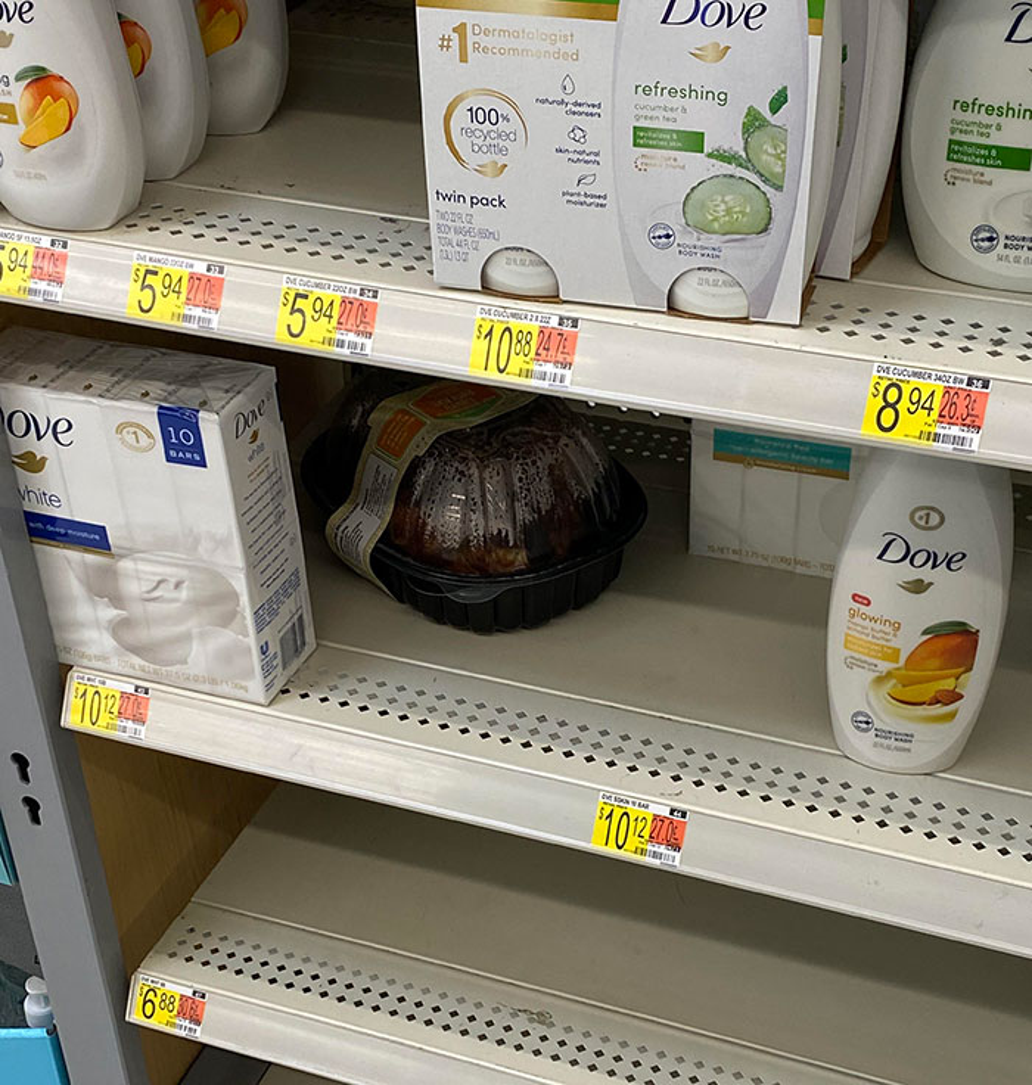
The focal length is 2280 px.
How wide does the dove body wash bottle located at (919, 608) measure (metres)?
0.10 m
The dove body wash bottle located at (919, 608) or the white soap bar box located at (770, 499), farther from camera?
the white soap bar box
